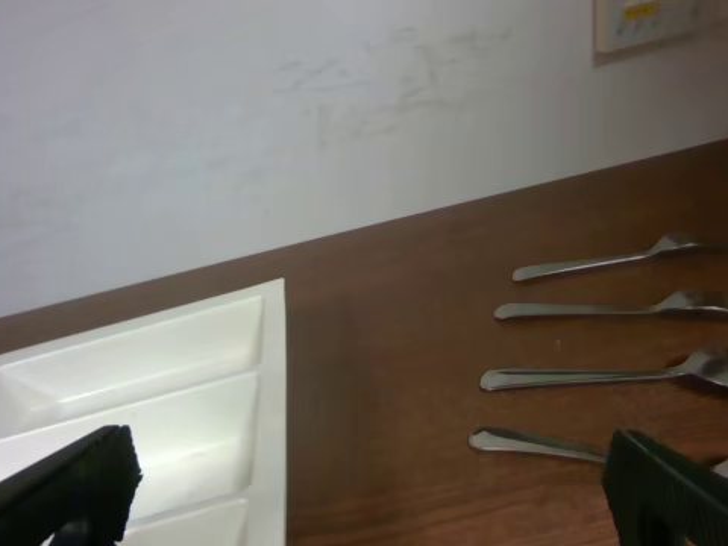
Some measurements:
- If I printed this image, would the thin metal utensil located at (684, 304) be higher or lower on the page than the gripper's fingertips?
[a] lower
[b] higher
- b
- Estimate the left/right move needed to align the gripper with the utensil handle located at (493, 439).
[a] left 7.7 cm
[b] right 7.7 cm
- b
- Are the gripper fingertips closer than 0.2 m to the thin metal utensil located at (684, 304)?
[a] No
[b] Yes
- a
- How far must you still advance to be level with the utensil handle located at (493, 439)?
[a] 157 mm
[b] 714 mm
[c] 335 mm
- a
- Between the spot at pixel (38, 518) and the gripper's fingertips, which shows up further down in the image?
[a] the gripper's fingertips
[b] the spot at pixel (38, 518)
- b
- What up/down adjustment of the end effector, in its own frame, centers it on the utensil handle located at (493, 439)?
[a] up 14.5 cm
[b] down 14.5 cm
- b
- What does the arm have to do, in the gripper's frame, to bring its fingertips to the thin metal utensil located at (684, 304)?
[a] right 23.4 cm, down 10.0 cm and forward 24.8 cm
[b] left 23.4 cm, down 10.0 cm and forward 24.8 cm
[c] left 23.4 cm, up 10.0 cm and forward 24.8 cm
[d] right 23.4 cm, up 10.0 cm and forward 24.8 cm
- a
